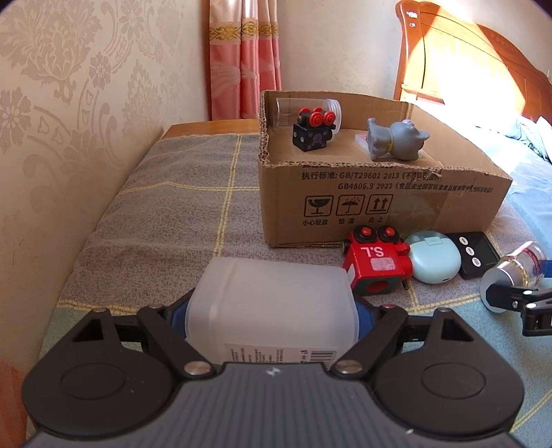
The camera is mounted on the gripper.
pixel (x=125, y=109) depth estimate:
280 millimetres
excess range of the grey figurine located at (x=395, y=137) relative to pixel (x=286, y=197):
90 millimetres
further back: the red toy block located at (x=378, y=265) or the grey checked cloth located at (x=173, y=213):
the grey checked cloth
